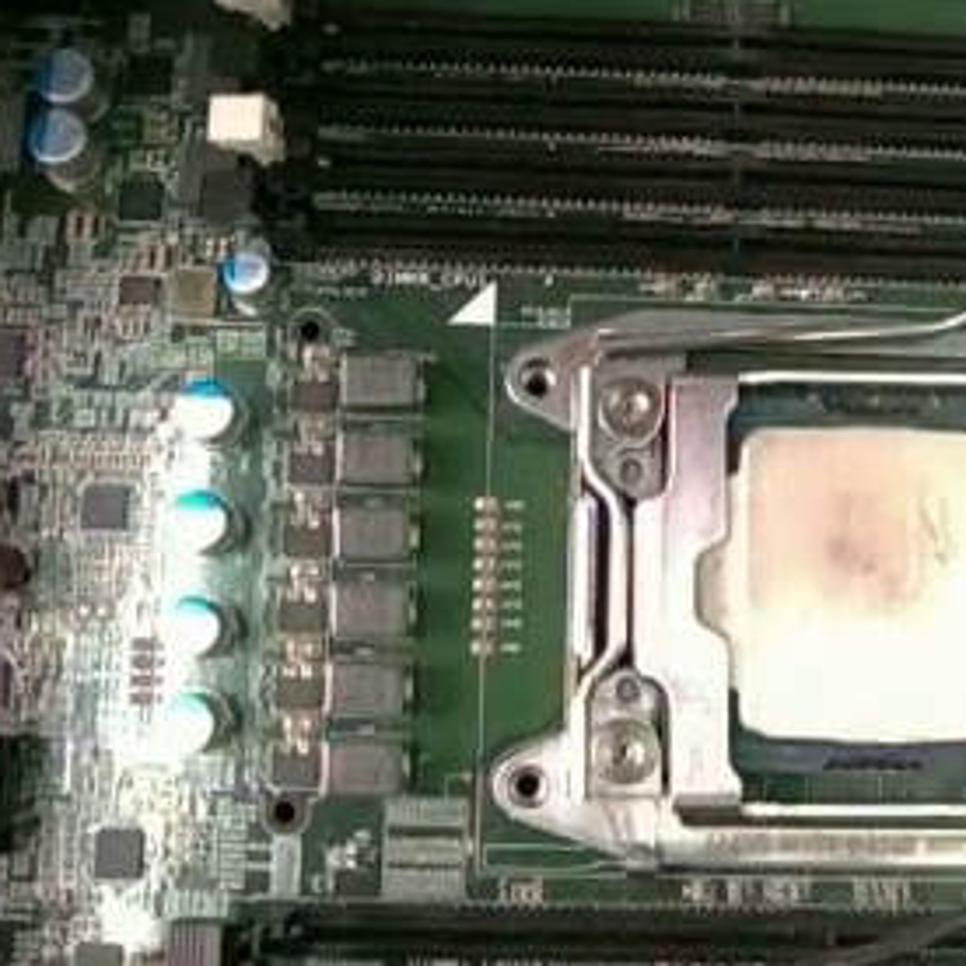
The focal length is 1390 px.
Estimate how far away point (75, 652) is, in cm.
18.6
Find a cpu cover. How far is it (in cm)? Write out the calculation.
Pixel: (638, 544)
Edge pixels: (864, 323), (864, 869)
Size in pixels = 869 - 323 = 546 px
Real size ~ 7.5 cm
Distance = focal length * real size / size in pixels = 1390 * 7.5 / 546 = 19.1 cm
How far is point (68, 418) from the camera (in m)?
0.19
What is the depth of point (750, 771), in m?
0.19
